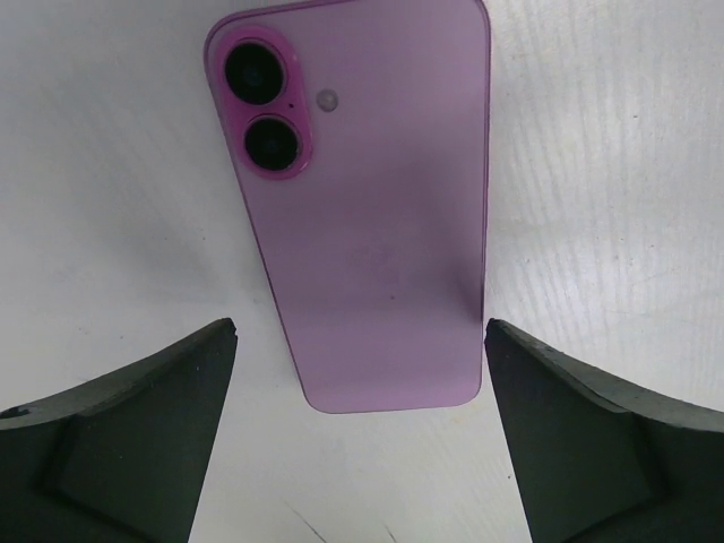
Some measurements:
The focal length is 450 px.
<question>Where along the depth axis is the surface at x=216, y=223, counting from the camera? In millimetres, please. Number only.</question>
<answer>139</answer>
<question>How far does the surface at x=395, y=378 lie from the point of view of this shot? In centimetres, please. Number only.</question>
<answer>18</answer>
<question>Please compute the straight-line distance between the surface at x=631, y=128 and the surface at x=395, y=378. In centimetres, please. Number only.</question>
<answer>12</answer>
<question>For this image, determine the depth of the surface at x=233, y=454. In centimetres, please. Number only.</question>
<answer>21</answer>
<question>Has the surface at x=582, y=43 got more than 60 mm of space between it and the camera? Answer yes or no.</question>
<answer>yes</answer>
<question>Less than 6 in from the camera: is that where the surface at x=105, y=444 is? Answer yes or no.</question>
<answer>yes</answer>
